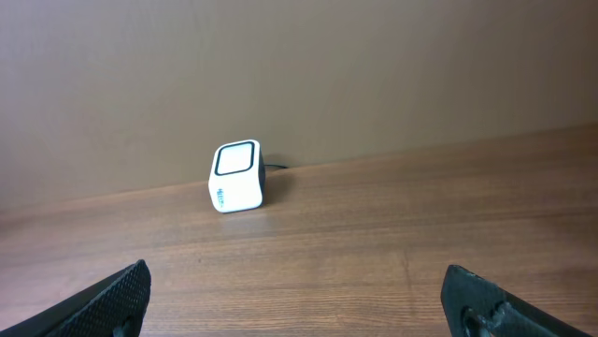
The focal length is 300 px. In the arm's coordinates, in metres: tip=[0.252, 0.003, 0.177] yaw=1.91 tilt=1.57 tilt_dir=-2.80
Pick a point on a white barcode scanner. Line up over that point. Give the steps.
White barcode scanner: pixel (237, 176)
Going straight down, the gripper lands: below the image
Offset right in the image ~ -0.129 m
Offset up in the image ~ 0.388 m
Image right, in the arm's axes = (cos(yaw), sin(yaw)) = (cos(1.91), sin(1.91)) = (-0.333, 0.943)
Image up, in the arm's axes = (-sin(yaw), cos(yaw)) = (-0.943, -0.333)
Move = offset right * image right + offset up * image up = -0.129 * (-0.333, 0.943) + 0.388 * (-0.943, -0.333) = (-0.323, -0.251) m
Target = tip + move = (0.252, 0.003) + (-0.323, -0.251) = (-0.071, -0.248) m
Length of the move = sqrt((-0.323)**2 + (-0.251)**2) = 0.409 m
Lined up to begin with (within 0.02 m)? 0.409 >= 0.02, so no
